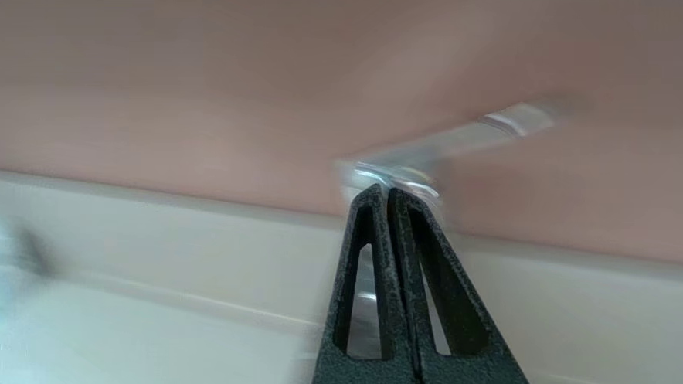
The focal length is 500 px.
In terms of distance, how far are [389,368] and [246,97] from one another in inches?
9.02

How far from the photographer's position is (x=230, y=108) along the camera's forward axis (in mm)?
291

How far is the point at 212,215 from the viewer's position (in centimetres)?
30.9

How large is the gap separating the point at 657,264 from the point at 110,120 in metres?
0.330

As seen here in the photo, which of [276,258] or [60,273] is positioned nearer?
[276,258]

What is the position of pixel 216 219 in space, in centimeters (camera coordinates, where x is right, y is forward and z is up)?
(-7.7, 30.9, -1.7)

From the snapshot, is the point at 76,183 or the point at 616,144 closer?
the point at 616,144

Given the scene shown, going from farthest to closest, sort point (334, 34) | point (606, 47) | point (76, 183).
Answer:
point (76, 183) > point (334, 34) > point (606, 47)

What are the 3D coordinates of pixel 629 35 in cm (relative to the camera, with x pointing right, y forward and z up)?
(11.4, 19.6, 6.2)

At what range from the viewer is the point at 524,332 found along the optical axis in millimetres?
258

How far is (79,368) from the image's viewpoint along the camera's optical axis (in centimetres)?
29.0

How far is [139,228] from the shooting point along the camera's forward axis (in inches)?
13.45

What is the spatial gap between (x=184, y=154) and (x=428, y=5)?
18.0 cm

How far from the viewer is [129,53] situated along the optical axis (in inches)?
11.81

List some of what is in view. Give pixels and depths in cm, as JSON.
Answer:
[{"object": "chrome faucet lever", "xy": [444, 146], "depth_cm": 24.8}]

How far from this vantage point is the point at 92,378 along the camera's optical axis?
284mm

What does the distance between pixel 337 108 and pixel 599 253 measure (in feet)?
0.493

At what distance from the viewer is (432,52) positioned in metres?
0.230
